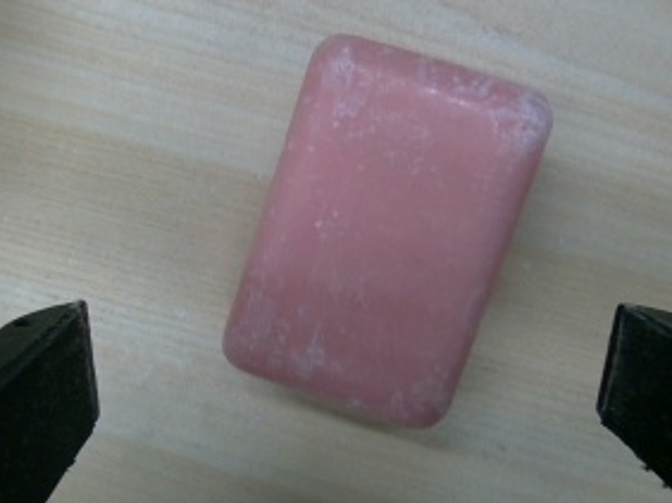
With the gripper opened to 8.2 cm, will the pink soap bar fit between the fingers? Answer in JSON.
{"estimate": true}
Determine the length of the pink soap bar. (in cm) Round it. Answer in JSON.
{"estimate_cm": 7}
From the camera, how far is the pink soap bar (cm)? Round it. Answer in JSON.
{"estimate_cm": 11}
